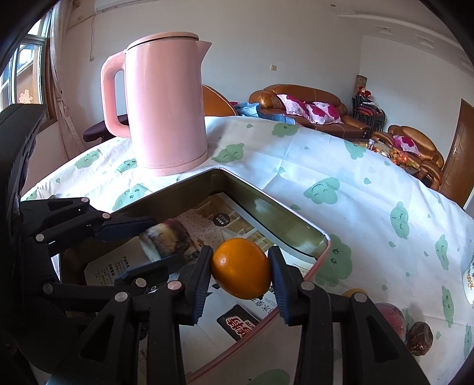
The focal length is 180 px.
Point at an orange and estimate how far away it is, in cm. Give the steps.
Location: (240, 269)
Edges: (221, 287), (263, 251)
Apparent size = √((263 - 221)² + (287 - 251)²) = 55 px
Real size ≈ 3.2 cm
Distance = focal length · real size / apparent size = 180 · 3.2 / 55 = 10.5 cm
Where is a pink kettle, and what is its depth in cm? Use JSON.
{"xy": [160, 66], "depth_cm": 17.6}
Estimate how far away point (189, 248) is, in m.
0.148
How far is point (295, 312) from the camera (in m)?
0.064
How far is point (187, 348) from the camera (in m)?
0.099
